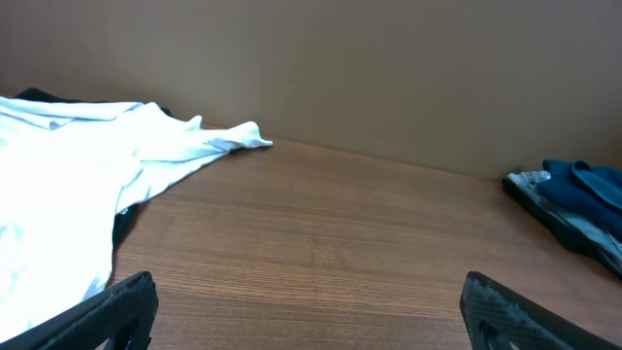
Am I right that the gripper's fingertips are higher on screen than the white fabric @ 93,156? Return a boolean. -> False
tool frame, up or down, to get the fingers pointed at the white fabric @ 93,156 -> down
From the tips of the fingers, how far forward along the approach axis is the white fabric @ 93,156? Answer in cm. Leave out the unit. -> 29.1
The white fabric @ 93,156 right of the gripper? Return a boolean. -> False
